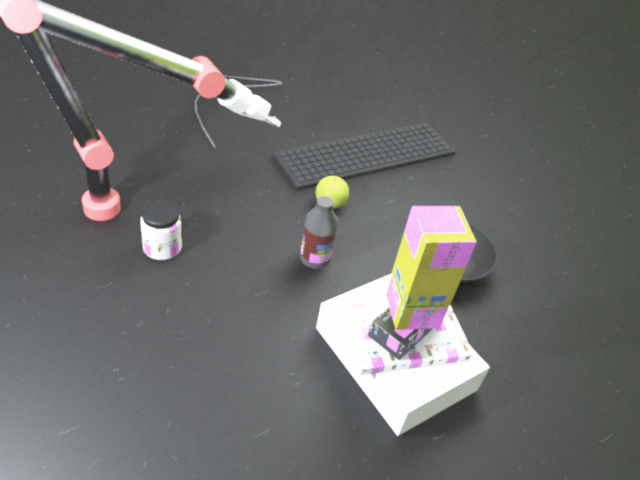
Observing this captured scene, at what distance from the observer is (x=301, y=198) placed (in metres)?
1.381

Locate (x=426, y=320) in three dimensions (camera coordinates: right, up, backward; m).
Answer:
(0.165, -0.124, -0.985)

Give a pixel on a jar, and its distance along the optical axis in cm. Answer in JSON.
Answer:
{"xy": [161, 230], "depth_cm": 114.6}

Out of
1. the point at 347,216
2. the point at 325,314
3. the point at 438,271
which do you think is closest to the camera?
the point at 438,271

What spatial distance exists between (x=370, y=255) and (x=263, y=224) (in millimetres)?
228

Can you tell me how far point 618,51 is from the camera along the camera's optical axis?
2.131 metres

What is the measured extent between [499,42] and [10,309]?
1.661 meters

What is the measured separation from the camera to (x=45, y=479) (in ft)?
2.898

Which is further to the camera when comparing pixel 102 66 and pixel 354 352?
pixel 102 66

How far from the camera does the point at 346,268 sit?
4.096 feet

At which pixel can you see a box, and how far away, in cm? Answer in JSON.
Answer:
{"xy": [429, 266], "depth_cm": 89.4}

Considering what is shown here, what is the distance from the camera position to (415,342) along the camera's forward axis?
101.3cm

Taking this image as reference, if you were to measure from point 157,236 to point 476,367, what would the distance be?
0.599m

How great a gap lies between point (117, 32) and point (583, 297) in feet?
3.273

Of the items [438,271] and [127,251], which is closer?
[438,271]

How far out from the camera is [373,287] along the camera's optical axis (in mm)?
1127

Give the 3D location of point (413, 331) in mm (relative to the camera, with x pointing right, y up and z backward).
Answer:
(146, -143, -994)

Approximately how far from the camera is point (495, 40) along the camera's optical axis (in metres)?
2.068

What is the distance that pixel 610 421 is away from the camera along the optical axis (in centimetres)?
107.4
